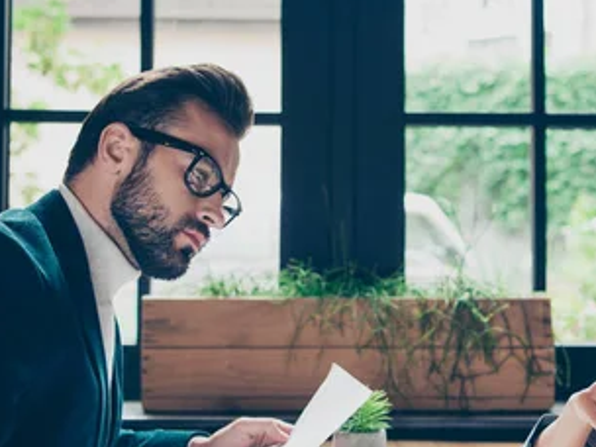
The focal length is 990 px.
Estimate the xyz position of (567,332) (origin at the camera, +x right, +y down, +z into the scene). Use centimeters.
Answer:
(74, 30, 269)

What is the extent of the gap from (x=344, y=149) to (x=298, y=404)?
28.0 inches

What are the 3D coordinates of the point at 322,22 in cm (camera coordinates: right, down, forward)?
(7, -54, 268)

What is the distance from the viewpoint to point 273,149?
2700mm

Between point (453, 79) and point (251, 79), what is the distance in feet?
1.81

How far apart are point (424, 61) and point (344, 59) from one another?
225 mm

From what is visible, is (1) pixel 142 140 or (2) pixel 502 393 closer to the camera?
(1) pixel 142 140

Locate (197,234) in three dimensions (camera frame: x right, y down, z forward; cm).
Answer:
(-18, 2, 174)

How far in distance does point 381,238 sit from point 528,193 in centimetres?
42

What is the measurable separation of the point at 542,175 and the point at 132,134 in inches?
54.1

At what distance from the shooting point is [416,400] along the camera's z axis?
236 centimetres

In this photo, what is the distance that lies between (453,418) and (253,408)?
48 cm

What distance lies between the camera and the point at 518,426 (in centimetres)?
231

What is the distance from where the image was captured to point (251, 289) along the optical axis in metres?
2.52

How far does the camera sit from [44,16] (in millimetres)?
2752

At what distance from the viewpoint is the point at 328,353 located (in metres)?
2.36

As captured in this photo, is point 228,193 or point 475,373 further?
point 475,373

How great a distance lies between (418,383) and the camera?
2.36 m

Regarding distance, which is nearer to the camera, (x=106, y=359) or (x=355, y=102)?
(x=106, y=359)

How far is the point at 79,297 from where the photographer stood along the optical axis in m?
1.51

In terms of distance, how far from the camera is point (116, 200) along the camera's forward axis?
65.3 inches
